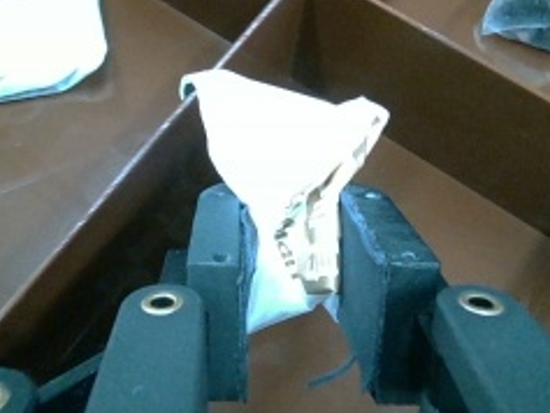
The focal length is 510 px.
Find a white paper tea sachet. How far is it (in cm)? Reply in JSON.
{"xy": [291, 142], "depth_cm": 9.5}
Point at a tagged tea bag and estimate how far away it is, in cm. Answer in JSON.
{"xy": [15, 47], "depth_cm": 16.1}
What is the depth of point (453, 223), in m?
0.153
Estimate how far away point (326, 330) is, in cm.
14.2
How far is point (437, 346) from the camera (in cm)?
6.9
